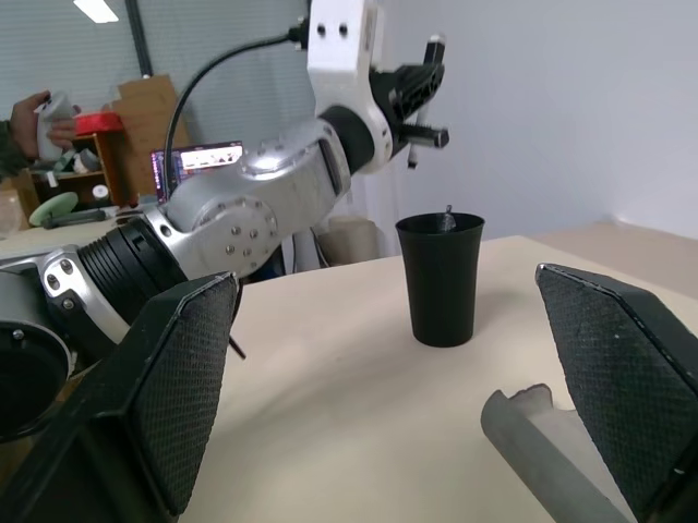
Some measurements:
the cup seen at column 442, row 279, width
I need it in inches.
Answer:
About 2.6 inches.
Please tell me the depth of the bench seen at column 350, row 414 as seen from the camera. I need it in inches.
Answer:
About 13.0 inches.
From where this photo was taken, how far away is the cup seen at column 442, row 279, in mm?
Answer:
About 389 millimeters.
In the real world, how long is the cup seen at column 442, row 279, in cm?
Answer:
About 13.4 centimeters.
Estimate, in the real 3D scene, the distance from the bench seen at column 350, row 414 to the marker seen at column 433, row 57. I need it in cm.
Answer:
About 28.8 centimeters.
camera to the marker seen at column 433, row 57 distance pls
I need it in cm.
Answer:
About 34.0 centimeters.
